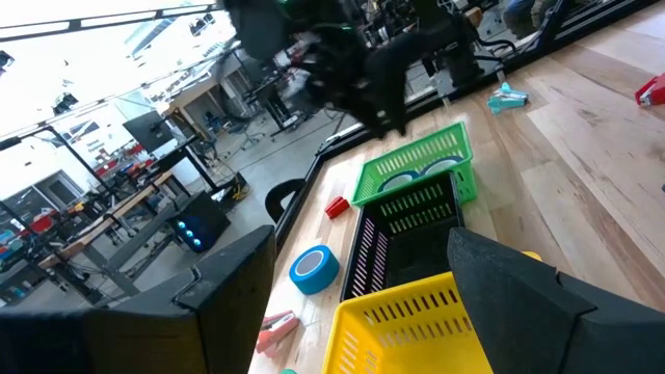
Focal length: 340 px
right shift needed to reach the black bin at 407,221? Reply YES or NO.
YES
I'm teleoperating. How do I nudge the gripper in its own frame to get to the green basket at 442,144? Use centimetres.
Using the gripper's own axes, the move from the fingertips to the green basket at 442,144 is 13.4 centimetres to the right, 4.3 centimetres down and 35.7 centimetres forward.
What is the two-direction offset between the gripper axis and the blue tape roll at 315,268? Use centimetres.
The gripper should go 3.5 centimetres to the left and 17.3 centimetres down.
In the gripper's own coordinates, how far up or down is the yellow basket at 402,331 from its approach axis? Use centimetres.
In the gripper's frame, the vertical correction needed to align with the yellow basket at 402,331 is 14.5 centimetres down.
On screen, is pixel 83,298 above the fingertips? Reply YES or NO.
NO.
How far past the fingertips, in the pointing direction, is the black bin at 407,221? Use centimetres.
Approximately 26.8 centimetres.
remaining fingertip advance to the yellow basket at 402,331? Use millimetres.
Close to 119 millimetres.
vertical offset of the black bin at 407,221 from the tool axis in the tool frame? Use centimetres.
The up/down move of the end effector in its own frame that lines it up with the black bin at 407,221 is 11.7 centimetres down.
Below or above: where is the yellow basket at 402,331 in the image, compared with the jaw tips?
The yellow basket at 402,331 appears below the jaw tips in the image.
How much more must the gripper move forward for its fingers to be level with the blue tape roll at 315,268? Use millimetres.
255 millimetres in the pointing direction.
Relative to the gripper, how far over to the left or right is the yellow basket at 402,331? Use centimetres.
Looks like 4.4 centimetres to the right.
